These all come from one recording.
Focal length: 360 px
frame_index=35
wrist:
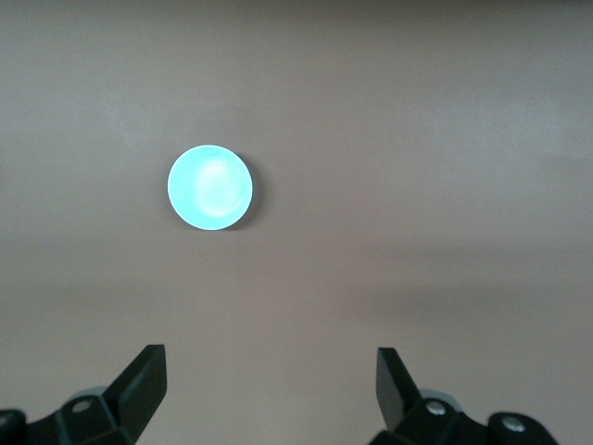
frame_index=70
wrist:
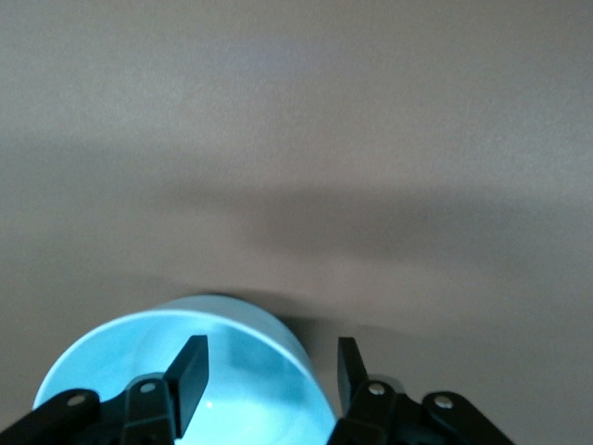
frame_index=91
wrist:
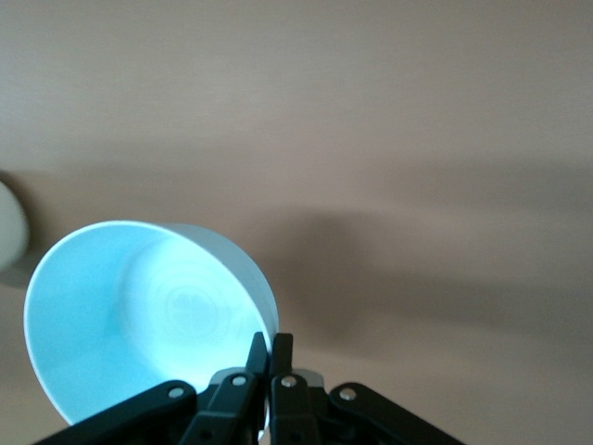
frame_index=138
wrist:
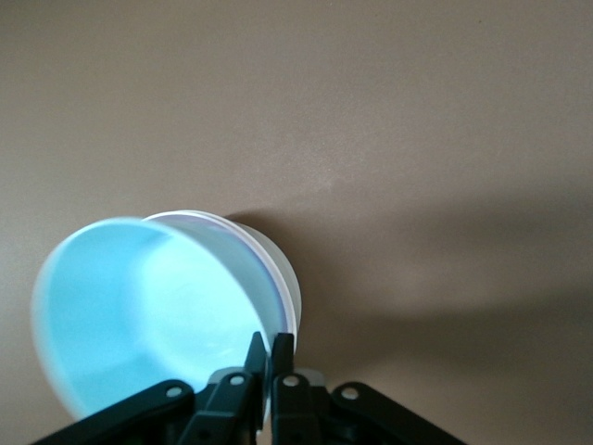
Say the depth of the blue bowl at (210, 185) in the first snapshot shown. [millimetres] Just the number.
548
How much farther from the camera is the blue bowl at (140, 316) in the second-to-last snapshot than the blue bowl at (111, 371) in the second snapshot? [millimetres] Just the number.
39
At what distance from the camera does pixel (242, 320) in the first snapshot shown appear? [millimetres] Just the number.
583
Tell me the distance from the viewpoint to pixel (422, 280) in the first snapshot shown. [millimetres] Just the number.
573
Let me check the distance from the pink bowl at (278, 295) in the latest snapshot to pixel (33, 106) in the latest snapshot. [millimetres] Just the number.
259
